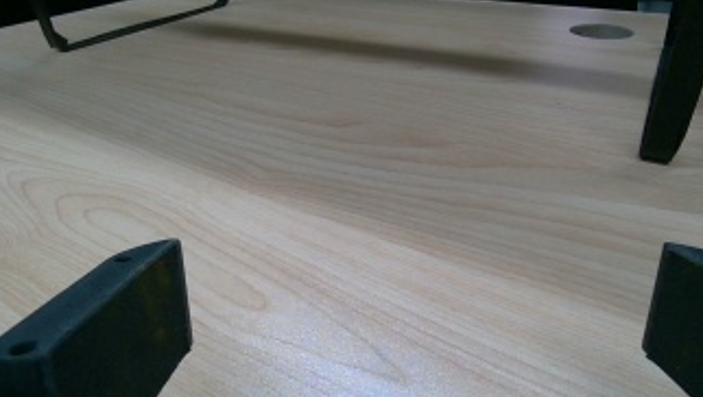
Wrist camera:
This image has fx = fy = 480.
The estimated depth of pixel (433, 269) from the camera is 0.221 m.
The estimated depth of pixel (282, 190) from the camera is 0.289 m.
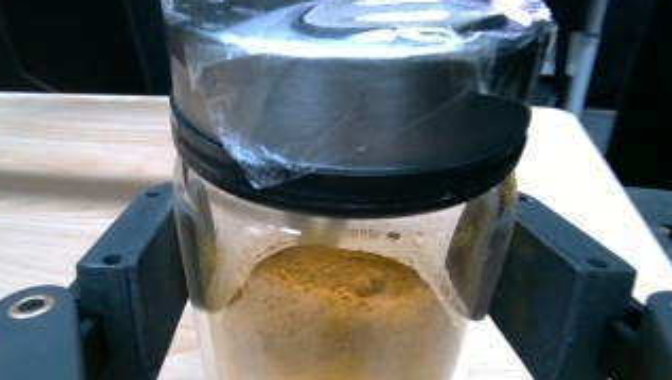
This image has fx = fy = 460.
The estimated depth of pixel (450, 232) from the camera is 0.070 m.
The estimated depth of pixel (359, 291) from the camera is 0.071 m.
